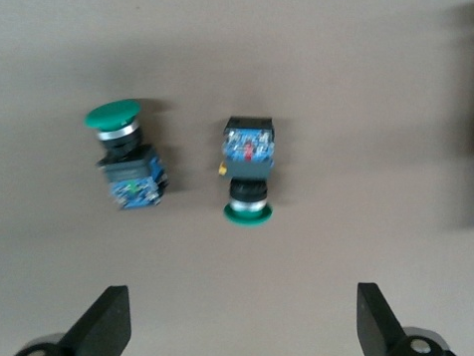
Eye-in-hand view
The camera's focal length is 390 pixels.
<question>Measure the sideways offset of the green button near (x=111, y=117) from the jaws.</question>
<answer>Left: 3.9 inches</answer>
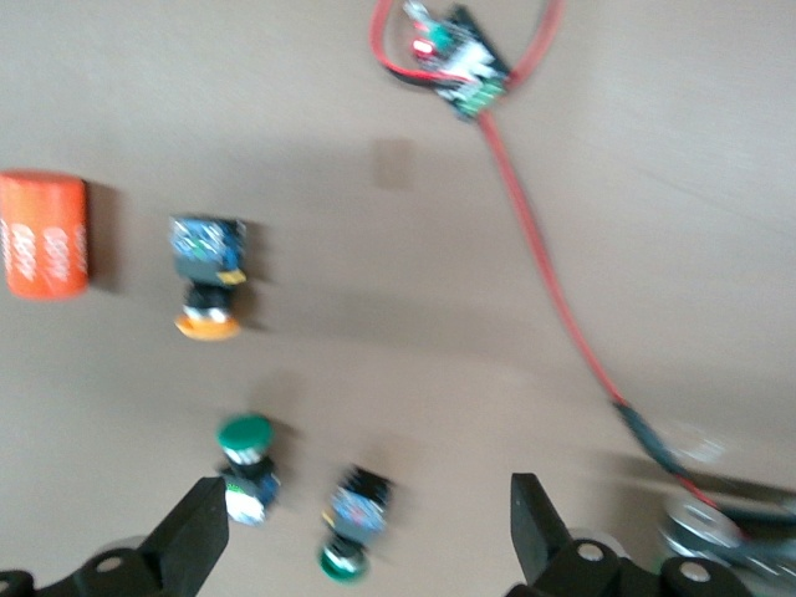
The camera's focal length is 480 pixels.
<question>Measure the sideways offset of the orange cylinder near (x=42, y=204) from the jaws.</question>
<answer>Left: 8.9 inches</answer>
